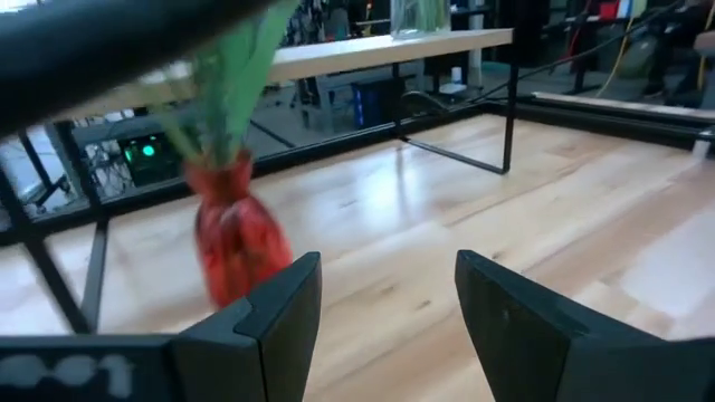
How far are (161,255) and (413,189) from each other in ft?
0.83

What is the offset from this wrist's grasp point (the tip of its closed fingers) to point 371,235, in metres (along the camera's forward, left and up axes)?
(0.207, 0.000, -0.008)

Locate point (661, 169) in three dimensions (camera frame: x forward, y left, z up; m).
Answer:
(0.382, -0.323, 0.038)

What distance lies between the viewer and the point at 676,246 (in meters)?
0.26

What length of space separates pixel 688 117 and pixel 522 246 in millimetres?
383

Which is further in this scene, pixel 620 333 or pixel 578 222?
pixel 578 222

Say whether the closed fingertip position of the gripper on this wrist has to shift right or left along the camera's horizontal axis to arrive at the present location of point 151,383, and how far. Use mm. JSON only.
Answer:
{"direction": "left", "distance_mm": 31}

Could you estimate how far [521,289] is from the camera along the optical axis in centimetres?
7.7

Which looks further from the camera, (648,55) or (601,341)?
(648,55)

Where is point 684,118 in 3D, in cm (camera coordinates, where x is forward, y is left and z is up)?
(46.0, -41.7, 11.0)

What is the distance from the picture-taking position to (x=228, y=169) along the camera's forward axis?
189 mm

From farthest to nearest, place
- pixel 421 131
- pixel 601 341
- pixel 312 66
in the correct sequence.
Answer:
pixel 421 131 → pixel 312 66 → pixel 601 341

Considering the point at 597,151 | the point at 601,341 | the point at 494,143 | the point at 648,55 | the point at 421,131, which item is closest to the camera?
the point at 601,341

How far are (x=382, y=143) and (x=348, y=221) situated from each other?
0.24 metres

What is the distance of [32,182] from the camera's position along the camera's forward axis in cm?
275.4

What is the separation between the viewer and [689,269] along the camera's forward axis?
0.24 meters

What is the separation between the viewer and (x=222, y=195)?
0.623 feet

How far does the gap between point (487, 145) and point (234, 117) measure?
394 mm

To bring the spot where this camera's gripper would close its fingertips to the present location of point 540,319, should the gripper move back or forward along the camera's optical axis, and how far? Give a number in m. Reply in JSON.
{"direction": "back", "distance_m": 0.045}

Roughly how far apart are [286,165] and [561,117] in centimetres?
41.7

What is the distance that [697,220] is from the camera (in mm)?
291

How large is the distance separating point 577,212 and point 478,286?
283 millimetres

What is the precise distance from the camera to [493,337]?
0.268 feet

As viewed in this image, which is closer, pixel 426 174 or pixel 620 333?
pixel 620 333

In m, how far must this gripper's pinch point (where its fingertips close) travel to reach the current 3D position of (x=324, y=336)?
0.13

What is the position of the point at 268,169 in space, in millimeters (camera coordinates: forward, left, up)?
(477, 120, 47)

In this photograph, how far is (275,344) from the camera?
6.4 cm
